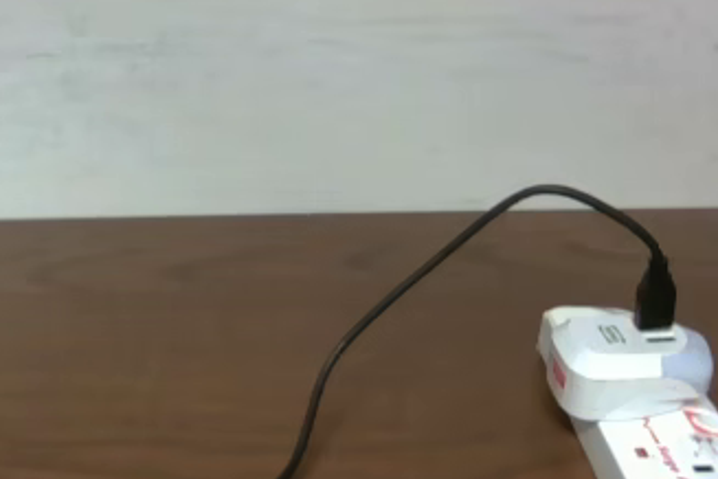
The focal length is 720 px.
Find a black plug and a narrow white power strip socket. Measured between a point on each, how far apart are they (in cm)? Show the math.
Black plug: at (655, 297), depth ≈ 32.7 cm
Narrow white power strip socket: at (626, 374), depth ≈ 32.1 cm
Offset in the image plane ≈ 3.8 cm
Depth offset = 32.7 − 32.1 = 0.6 cm
Total distance = √(offset in the image plane² + depth offset²) = √(3.8² + 0.6²) = 3.8 cm
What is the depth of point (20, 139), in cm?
59.5
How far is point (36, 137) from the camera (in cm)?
59.4
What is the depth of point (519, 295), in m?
0.489
